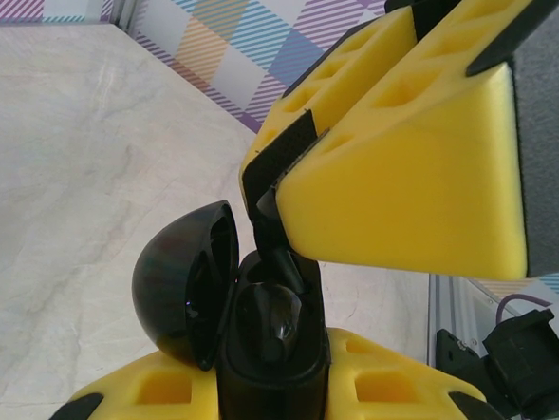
the black charging case at (275, 363) distance from viewpoint: 6.7 cm
the spot at (400, 38) distance from viewpoint: 9.2 cm
the spot at (59, 237) distance from viewpoint: 32.2 cm
the spot at (414, 71) distance from viewpoint: 6.5 cm
the spot at (83, 127) distance from viewpoint: 43.3 cm
the spot at (382, 162) distance from viewpoint: 5.7 cm
